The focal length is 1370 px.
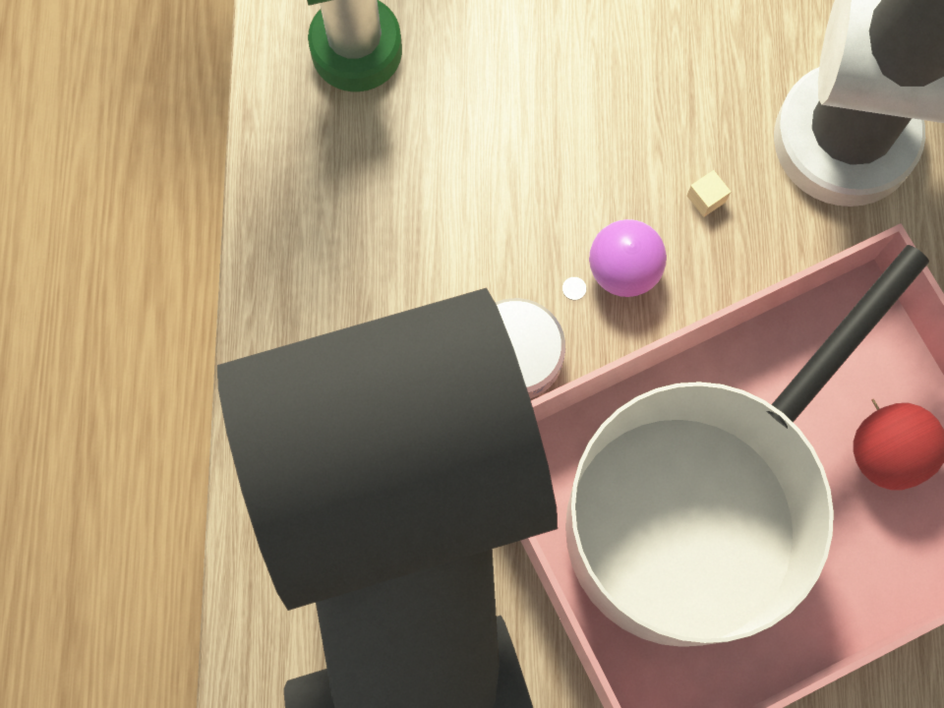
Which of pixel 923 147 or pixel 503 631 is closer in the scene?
pixel 503 631

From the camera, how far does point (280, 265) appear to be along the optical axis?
121.8 centimetres

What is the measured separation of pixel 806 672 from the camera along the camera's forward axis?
1.124 meters

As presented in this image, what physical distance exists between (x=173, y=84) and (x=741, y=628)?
134.1 centimetres

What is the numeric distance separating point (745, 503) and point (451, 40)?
19.79 inches

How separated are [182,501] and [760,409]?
1.061m

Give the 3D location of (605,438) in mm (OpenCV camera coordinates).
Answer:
(109, 69, 1120)

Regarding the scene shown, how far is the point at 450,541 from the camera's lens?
20.54 inches

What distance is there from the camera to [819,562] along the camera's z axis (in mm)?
1036

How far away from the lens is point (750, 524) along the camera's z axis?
1151 millimetres

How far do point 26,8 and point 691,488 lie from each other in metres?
1.448

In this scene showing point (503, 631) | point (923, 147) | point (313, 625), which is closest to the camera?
point (503, 631)

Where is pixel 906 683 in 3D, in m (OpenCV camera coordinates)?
(0.357, 0.271, 1.124)

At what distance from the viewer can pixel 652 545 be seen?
1147mm

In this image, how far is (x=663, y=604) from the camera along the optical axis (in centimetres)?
113.4

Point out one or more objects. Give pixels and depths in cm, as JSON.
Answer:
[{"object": "pot", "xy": [713, 498], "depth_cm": 115.7}, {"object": "cube", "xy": [708, 193], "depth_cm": 120.9}]

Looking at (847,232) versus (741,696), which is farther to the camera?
(847,232)

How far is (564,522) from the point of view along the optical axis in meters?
1.156
